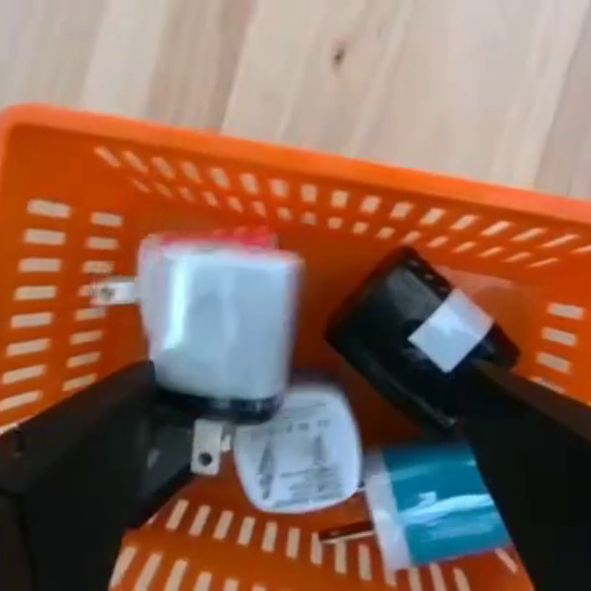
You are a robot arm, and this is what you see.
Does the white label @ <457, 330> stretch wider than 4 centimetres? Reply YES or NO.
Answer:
NO.
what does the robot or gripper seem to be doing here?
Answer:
it seems to be picking up or putting down an item among the things in a basket.
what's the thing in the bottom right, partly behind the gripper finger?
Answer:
it's a teal and white item that looks like a plug-in device or adapter.
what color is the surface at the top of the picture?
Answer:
light wood tan
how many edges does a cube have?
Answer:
a cube has 12 edges.
